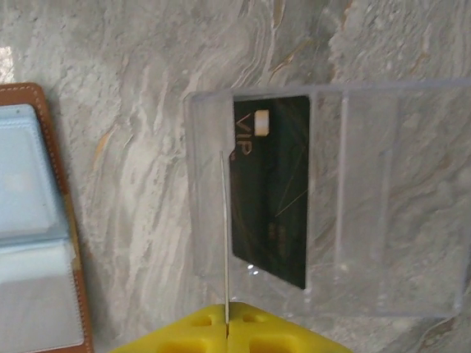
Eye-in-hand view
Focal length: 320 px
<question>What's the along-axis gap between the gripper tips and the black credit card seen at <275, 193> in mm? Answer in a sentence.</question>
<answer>That'd be 62 millimetres.</answer>
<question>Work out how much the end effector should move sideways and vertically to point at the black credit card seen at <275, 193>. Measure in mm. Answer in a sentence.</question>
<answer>Shift it 23 millimetres right and 12 millimetres up.</answer>
